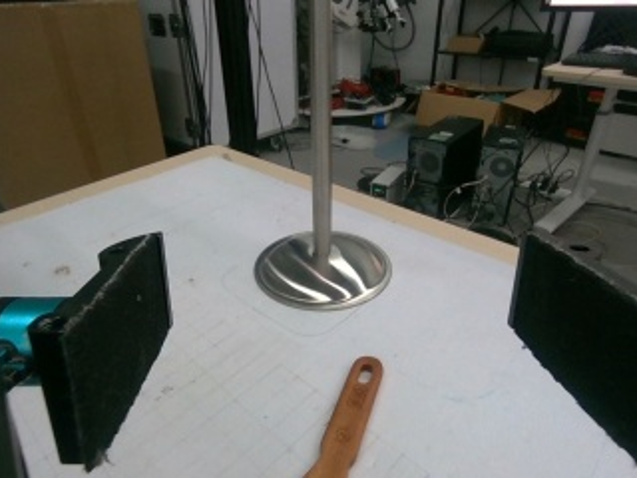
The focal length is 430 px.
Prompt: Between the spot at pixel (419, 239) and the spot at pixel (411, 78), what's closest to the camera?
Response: The spot at pixel (419, 239)

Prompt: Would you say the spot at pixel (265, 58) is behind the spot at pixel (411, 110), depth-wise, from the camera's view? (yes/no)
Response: No

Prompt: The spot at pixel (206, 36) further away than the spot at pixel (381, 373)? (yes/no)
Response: Yes

